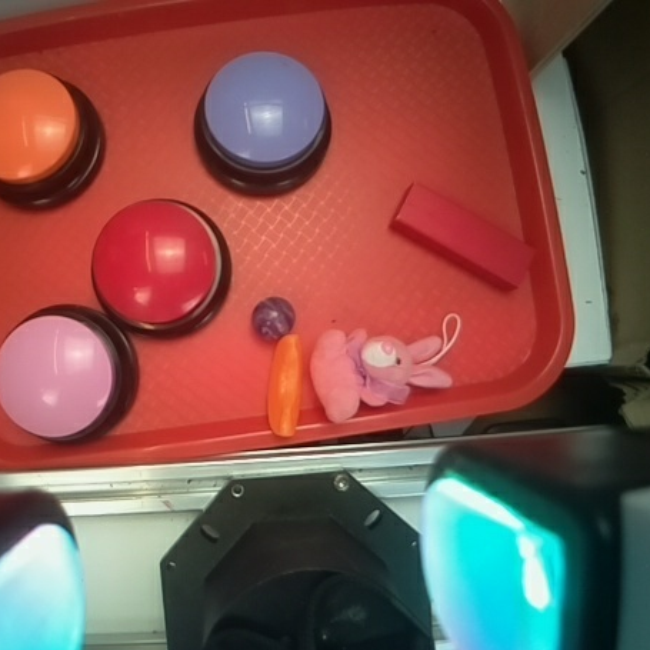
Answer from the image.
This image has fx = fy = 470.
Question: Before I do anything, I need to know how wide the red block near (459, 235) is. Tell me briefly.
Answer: Maybe 3.3 cm.

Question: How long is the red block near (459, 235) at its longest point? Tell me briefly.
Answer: Around 9.2 cm long.

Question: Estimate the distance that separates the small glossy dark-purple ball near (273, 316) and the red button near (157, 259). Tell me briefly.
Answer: 7.3 cm or so.

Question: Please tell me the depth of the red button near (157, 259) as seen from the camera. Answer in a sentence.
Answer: The depth is 26.3 cm.

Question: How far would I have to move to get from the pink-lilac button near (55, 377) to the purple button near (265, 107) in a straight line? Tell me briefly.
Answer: Just about 19.3 cm.

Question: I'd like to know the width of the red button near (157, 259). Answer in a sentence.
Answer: I'd put it at 7.5 cm.

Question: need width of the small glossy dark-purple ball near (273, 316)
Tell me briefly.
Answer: Maybe 2.5 cm.

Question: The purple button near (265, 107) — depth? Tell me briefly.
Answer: Somewhere near 26.3 cm.

